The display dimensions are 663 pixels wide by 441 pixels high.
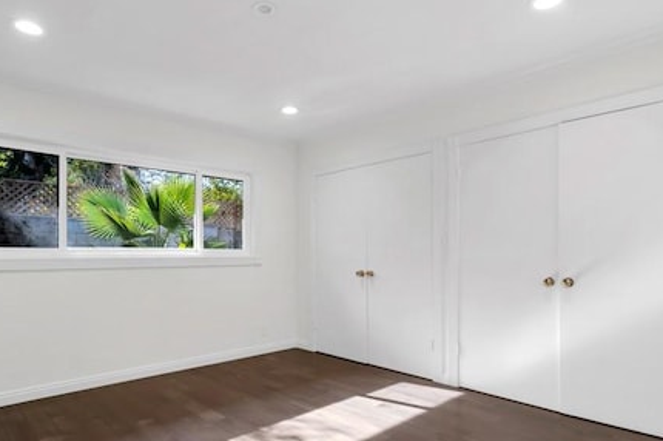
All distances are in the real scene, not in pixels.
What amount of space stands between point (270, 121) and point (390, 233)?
1.68 meters

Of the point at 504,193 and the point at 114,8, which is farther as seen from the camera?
the point at 504,193

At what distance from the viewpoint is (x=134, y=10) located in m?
2.41

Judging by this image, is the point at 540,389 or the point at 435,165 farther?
the point at 435,165

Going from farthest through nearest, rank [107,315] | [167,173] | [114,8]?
[167,173] > [107,315] > [114,8]

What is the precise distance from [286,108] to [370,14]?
1.68 meters

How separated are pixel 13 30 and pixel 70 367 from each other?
100 inches

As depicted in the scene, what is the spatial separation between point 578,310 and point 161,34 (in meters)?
3.32

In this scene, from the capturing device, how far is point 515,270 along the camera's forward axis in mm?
3363

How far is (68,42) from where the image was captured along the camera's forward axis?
8.94 ft

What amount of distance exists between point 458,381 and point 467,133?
2125 millimetres

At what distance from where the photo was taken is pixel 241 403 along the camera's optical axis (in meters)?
3.21

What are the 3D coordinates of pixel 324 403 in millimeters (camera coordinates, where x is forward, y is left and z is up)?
(3234, 58, -1435)

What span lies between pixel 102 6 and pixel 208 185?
240cm

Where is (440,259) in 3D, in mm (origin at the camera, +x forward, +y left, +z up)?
(3816, -956, -362)

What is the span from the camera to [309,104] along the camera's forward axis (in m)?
3.97

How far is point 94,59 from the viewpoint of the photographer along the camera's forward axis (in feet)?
9.75

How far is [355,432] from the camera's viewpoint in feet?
8.88

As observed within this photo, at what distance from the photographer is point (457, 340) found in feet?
12.1

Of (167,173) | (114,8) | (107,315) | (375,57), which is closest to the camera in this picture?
(114,8)

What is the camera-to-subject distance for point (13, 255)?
328 cm

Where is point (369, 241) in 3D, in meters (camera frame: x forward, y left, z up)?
(4.44, -0.38, -0.23)

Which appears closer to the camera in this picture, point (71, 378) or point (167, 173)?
point (71, 378)
